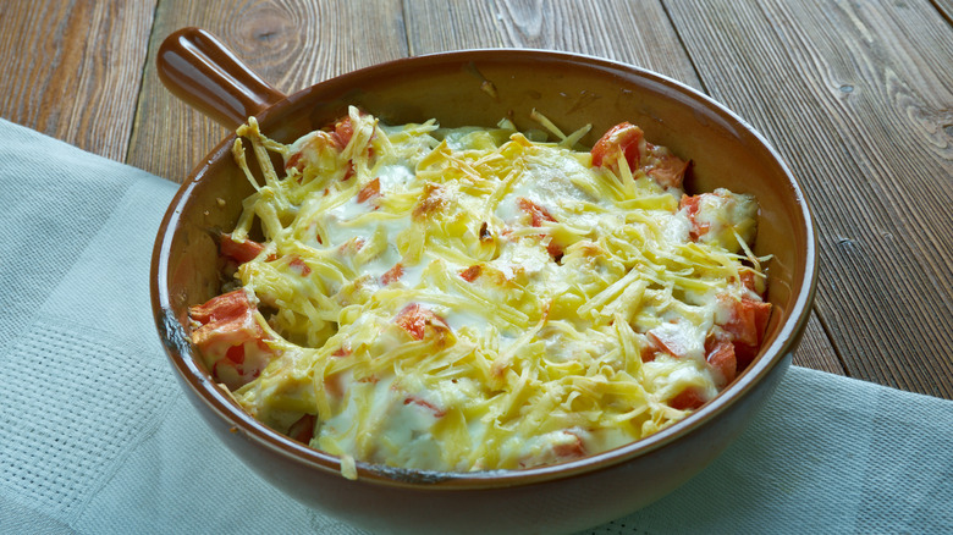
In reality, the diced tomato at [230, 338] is 3 cm wide.
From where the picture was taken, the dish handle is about 47 cm away.
